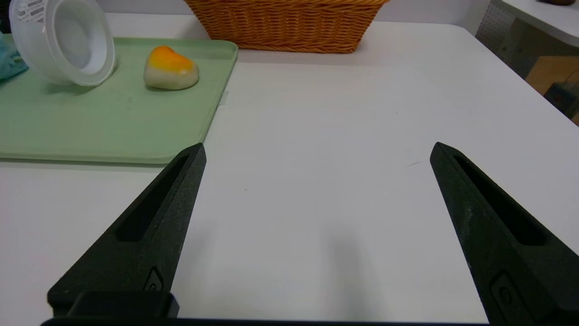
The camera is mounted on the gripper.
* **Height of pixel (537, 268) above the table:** 12.2 cm
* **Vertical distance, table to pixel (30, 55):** 5.5 cm
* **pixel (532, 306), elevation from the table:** 11.6 cm
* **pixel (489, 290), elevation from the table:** 10.4 cm
